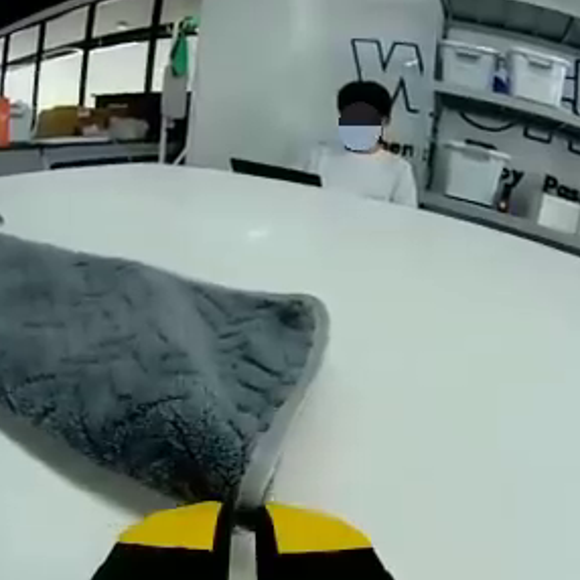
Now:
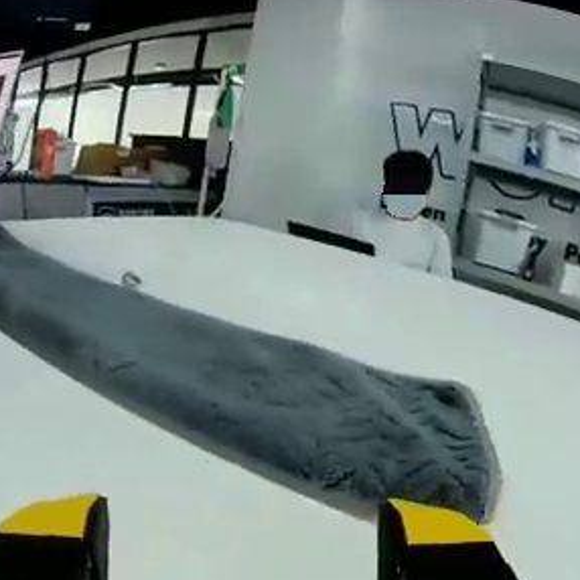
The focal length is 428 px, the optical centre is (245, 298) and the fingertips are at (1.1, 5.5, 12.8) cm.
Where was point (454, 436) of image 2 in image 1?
[264, 368]
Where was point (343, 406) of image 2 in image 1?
[114, 325]
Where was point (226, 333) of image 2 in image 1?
[49, 260]
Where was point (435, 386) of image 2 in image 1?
[277, 302]
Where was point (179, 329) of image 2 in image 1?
[1, 262]
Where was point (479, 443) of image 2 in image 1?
[295, 380]
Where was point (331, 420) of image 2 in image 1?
[87, 341]
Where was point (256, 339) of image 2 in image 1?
[79, 263]
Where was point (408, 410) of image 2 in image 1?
[219, 334]
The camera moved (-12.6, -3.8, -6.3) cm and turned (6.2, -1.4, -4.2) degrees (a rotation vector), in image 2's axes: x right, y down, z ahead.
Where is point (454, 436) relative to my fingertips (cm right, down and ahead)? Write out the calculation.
Match in image 1: (264, 368)
Lens distortion: too large to triangulate
Estimated depth ≈ 23.2 cm
Right of the camera ≈ 12.9 cm
Down from the camera ≈ 8.5 cm
From the fingertips = (right, down, depth) − fingertips = (12.9, 8.5, 23.2) − (1.1, 5.5, 12.8) = (11.8, 3.0, 10.4) cm
Between the fingers? no
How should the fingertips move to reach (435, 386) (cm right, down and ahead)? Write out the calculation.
Match in image 1: (277, 302)
Lens distortion: too large to triangulate
Estimated depth ≈ 29.8 cm
Right of the camera ≈ 14.4 cm
Down from the camera ≈ 6.7 cm
From the fingertips = (right, down, depth) − fingertips = (14.4, 6.7, 29.8) − (1.1, 5.5, 12.8) = (13.3, 1.2, 17.0) cm
Between the fingers? no
